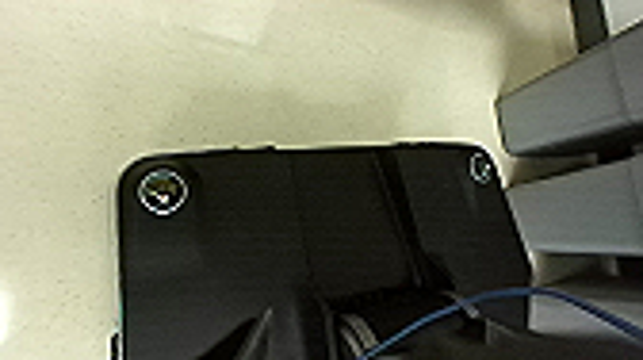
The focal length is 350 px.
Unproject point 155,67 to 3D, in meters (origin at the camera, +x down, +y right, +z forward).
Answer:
(-0.243, -0.355, 0.743)

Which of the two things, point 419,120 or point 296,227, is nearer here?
point 296,227

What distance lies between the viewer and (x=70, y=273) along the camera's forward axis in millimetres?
624

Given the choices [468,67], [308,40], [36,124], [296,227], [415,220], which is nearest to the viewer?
[296,227]

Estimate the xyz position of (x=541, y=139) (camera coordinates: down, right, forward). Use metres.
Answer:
(-0.119, 0.646, 1.016)

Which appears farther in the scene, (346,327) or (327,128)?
(327,128)

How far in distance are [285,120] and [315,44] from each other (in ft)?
0.80

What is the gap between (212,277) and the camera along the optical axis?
1.425ft

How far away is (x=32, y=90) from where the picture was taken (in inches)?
25.82

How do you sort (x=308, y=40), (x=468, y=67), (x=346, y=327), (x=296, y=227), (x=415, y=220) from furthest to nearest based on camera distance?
1. (x=468, y=67)
2. (x=308, y=40)
3. (x=415, y=220)
4. (x=296, y=227)
5. (x=346, y=327)

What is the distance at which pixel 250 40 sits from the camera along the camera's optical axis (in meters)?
0.84

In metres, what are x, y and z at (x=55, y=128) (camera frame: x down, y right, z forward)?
(-0.099, -0.501, 0.656)

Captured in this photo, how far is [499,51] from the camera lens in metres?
1.21

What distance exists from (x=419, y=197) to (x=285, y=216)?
23.2cm

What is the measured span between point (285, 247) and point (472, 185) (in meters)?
0.37

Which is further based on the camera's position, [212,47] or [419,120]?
[419,120]

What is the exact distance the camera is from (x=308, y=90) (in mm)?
879

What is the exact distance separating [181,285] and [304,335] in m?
0.16

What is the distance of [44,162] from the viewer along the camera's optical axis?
2.117 feet

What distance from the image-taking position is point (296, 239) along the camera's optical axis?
1.570ft

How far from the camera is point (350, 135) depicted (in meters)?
0.91

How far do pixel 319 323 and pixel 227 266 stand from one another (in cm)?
13.8

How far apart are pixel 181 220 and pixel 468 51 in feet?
3.55
